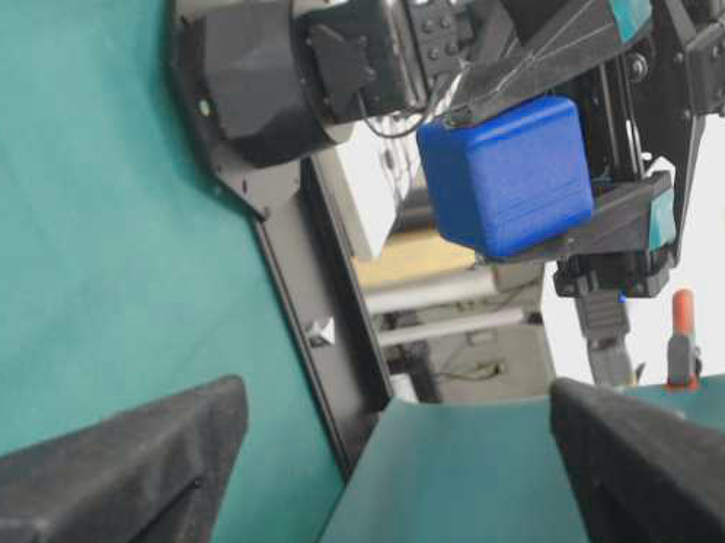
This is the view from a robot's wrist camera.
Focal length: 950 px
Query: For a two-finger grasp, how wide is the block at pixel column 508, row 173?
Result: Approximately 5.2 centimeters.
